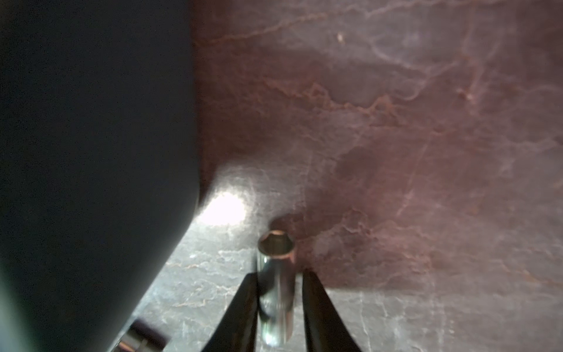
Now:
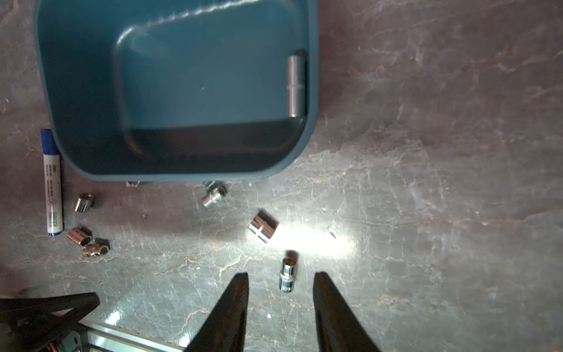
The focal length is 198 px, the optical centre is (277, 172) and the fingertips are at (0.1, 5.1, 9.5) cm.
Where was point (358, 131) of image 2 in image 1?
[316, 225]
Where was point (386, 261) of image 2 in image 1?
out of view
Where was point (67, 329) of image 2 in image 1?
out of view
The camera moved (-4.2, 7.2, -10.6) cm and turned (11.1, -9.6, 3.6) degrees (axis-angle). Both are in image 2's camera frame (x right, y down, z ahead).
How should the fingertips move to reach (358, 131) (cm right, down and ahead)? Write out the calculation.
In image 1: (316, 225)
Lens distortion: small
Without the rotation = (316, 225) rotated by (-11.1, 9.6, -3.6) degrees = (362, 269)
Parallax in y = 269 - 131 = 138 px
Pixels from centre = 269 - 172 = 97 px
Depth = (focal length × move down - pixels from centre × move ahead) / parallax = (198 × 7.2 - 97 × (-10.6)) / 138 = (1425.6 - (-1028.2)) / 138 = 2453.8 / 138 = 17.8 cm
Right of the camera ≈ 7.3 cm
Down from the camera ≈ -3.5 cm
Offset = (right, down, depth) - fingertips = (7.3, -3.5, 17.8) - (0.1, 5.1, 9.5) = (7.2, -8.6, 8.3) cm
If I closed now, would that point be between the fingertips? no
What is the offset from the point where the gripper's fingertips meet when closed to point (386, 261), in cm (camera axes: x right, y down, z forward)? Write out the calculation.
In image 1: out of view, so can't triangulate
Depth by eye ≈ 19.4 cm
Right of the camera ≈ 10.7 cm
Down from the camera ≈ 8.1 cm
Offset = (right, down, depth) - fingertips = (10.7, 8.1, 19.4) - (0.1, 5.1, 9.5) = (10.6, 3.0, 9.9) cm
If I closed now, would that point be between the fingertips? no
